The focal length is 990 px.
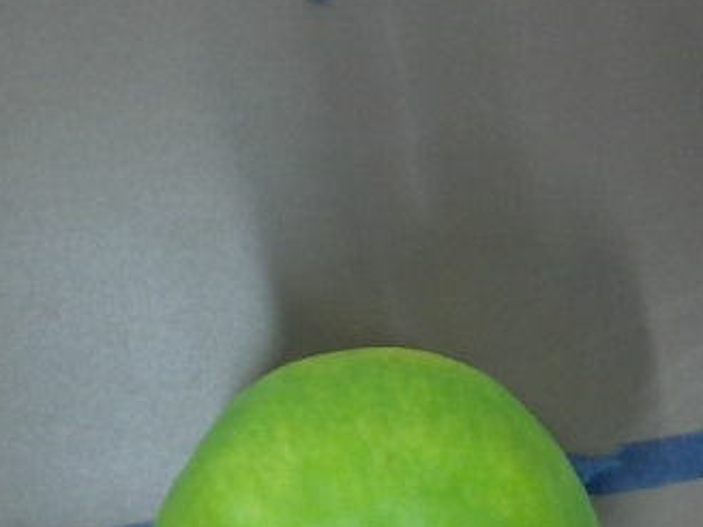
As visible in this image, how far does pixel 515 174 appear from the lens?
0.597ft

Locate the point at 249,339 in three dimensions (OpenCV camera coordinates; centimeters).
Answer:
(-2.0, 1.5, 19.2)

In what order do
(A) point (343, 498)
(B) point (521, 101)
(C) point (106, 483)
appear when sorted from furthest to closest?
(C) point (106, 483) > (B) point (521, 101) > (A) point (343, 498)

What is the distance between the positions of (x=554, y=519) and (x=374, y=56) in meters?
0.087

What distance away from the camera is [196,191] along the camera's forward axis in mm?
187

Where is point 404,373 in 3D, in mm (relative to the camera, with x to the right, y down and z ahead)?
(8, 17, 155)

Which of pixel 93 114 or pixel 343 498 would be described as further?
pixel 93 114

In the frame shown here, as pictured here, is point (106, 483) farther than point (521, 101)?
Yes

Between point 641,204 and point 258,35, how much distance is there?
7.6 cm

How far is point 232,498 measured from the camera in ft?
0.470

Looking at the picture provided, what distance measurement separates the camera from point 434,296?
0.616 ft

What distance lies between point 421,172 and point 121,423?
0.078m

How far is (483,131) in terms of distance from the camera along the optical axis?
0.181m

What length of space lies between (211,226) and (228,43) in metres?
0.034

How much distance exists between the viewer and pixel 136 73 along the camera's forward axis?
0.183 metres

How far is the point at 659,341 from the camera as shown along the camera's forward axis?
18.6 cm

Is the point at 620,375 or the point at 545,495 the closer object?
the point at 545,495

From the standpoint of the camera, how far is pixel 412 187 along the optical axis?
0.184 m

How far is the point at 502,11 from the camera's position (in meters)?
0.176

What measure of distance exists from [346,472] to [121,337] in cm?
7.1

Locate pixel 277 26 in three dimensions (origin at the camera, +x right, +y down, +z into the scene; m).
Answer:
(-0.013, -0.043, 0.180)

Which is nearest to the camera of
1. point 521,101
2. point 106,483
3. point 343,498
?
point 343,498

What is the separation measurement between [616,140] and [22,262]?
11.4 cm
